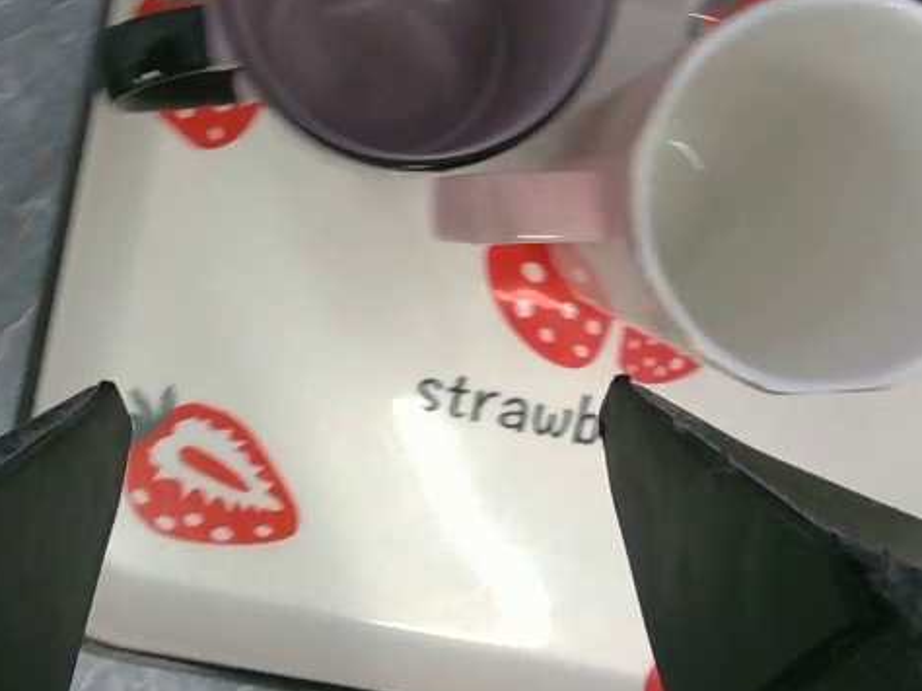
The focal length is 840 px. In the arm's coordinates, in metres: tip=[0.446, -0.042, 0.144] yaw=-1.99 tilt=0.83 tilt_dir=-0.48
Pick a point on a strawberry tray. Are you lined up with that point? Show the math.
Strawberry tray: pixel (368, 549)
Where the gripper would land, going straight down: (342, 337)
Gap right in the picture ≈ 0.008 m
Gap up in the picture ≈ -0.073 m
Picture right, in the arm's axes = (cos(yaw), sin(yaw)) = (cos(-1.99), sin(-1.99)) = (-0.407, -0.913)
Picture up, in the arm's axes = (-sin(yaw), cos(yaw)) = (0.913, -0.407)
Move = gap right * picture right + gap up * picture up = 0.008 * (-0.407, -0.913) + (-0.073) * (0.913, -0.407) = (-0.070, 0.022) m
New position = tip + move = (0.446, -0.042) + (-0.070, 0.022) = (0.376, -0.020) m
Distance to move = sqrt((-0.070)^2 + 0.022^2) = 0.073 m
Lined up (within 0.02 m)? 0.073 >= 0.02, so no
